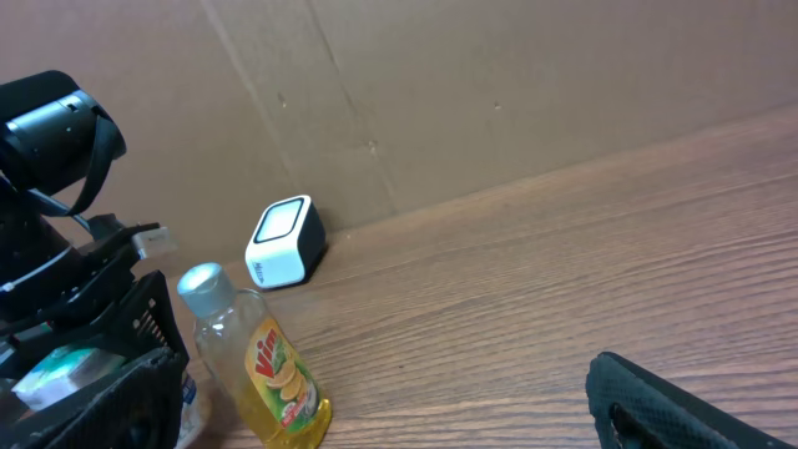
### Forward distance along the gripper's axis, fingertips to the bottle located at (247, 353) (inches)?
6 inches

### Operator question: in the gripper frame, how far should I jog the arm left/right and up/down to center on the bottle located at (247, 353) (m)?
0.10 metres left, 0.13 metres down

